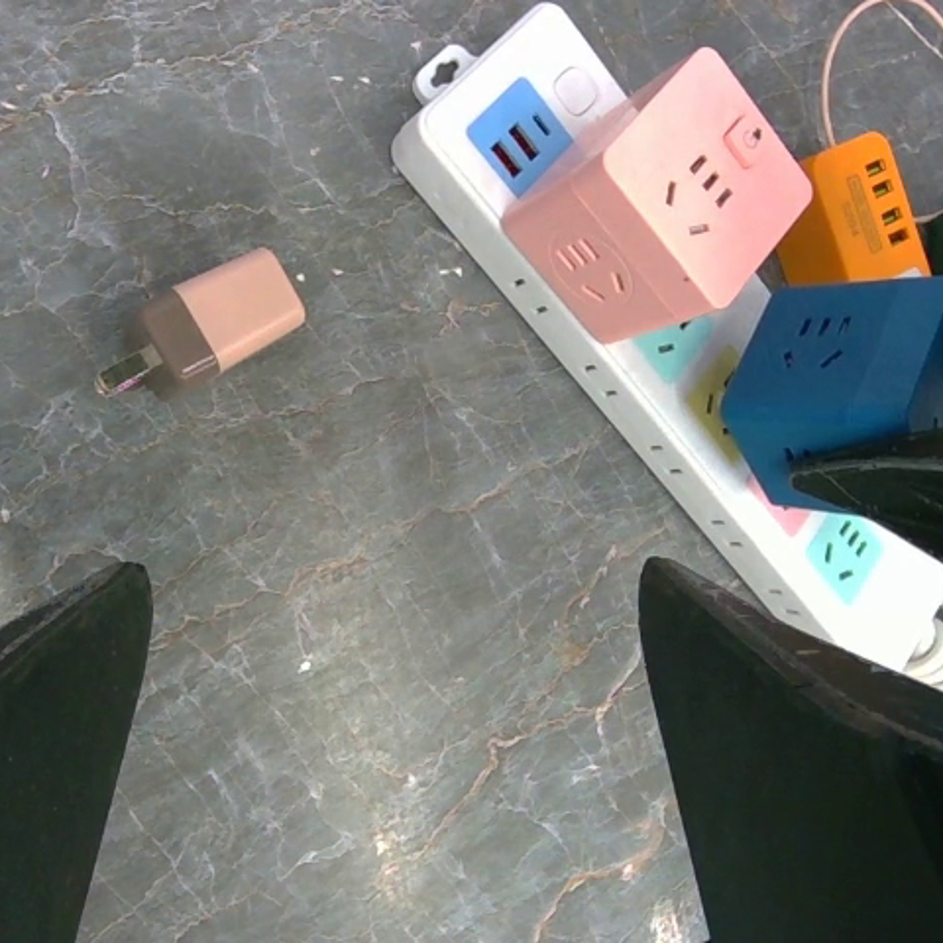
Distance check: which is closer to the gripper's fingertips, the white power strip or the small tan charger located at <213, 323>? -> the small tan charger
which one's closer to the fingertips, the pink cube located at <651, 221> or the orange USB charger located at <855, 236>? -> the pink cube
